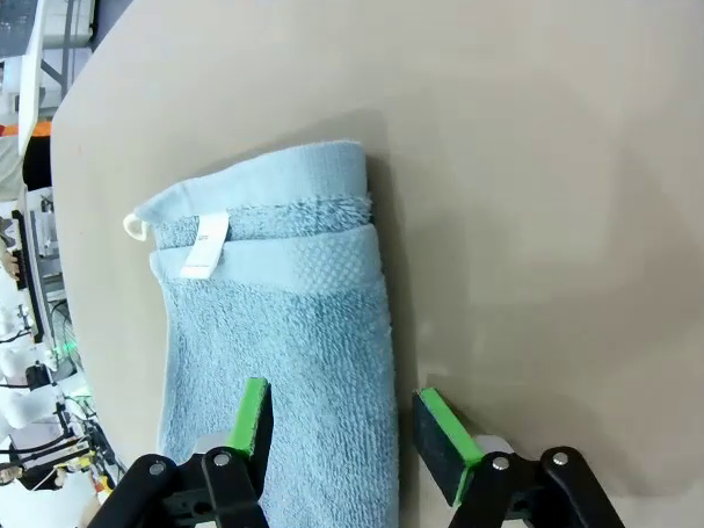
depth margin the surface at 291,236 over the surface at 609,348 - 4.7 cm
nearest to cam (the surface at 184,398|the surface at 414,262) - The surface at 414,262
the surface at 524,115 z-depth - 10.3 cm
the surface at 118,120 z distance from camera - 30.2 cm
